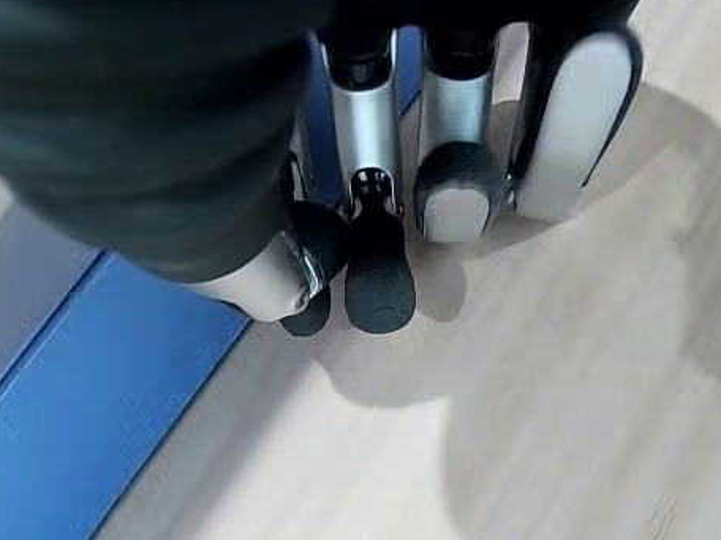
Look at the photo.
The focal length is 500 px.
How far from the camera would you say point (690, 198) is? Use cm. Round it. 13 centimeters.
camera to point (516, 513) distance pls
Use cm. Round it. 11 centimeters.
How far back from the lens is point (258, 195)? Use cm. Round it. 7 centimeters.
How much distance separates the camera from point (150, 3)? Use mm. 45 millimeters.
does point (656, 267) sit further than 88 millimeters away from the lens Yes.
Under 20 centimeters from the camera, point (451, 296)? Yes.
